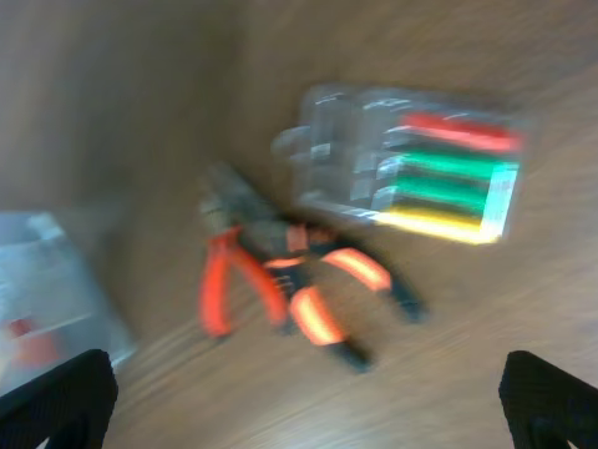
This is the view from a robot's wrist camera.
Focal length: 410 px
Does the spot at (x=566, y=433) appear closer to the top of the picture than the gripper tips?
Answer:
No.
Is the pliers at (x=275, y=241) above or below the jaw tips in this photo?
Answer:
Above.
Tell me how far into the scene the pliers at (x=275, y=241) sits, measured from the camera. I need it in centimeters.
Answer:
25.8 cm.
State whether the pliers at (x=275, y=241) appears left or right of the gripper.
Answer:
Left.
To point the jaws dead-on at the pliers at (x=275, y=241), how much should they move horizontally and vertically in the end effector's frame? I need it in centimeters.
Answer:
Left by 2.1 cm and down by 4.6 cm.
